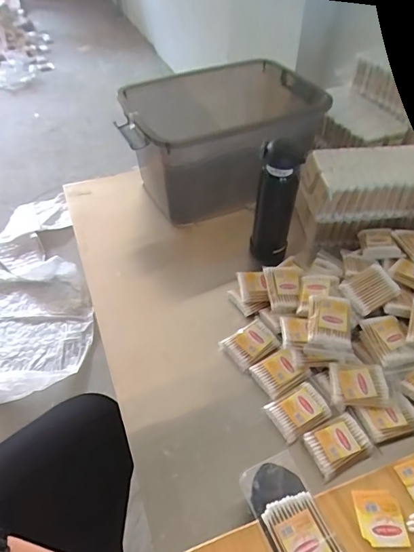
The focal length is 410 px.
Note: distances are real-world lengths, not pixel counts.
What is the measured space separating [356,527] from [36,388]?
82.6 centimetres

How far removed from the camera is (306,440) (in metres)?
0.513

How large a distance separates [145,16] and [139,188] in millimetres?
1834

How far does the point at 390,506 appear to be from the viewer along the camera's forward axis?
427mm

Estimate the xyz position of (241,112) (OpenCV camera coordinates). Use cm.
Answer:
(8.4, -39.2, 98.5)

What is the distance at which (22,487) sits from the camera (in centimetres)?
53.3

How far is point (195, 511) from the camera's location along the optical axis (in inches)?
20.38

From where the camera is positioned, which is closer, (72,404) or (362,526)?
(362,526)

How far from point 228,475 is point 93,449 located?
0.688 feet

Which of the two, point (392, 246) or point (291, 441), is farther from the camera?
point (392, 246)

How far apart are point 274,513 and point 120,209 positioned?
70.3 centimetres

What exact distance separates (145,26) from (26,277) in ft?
6.268

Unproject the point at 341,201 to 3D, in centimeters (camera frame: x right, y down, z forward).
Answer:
(22.5, -12.5, 68.9)

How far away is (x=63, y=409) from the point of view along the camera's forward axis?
23.63 inches

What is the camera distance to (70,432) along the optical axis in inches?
23.44

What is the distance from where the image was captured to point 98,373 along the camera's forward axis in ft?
3.586

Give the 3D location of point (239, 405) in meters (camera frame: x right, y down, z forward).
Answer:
(0.044, 0.173, 0.547)

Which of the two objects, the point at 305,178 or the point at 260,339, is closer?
the point at 260,339

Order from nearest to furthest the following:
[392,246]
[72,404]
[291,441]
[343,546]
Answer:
[343,546] < [291,441] < [72,404] < [392,246]

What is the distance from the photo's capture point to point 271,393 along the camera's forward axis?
0.562 metres

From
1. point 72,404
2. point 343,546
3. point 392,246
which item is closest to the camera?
point 343,546

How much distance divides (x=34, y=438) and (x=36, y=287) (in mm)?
799

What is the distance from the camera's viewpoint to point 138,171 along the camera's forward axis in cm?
91.6
